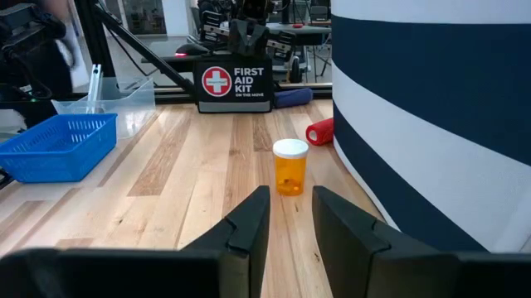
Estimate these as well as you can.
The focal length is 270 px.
Prompt: Which half of the photo, right or left, would you crop off to get rid of the part of the blue basket at (x=54, y=153)?
(A) left (B) right
Response: (A) left

Prompt: If this image were projected onto a see-through screen, is the blue basket at (x=54, y=153) on the right or left for viewers on the projector's side?
(A) right (B) left
Response: (B) left

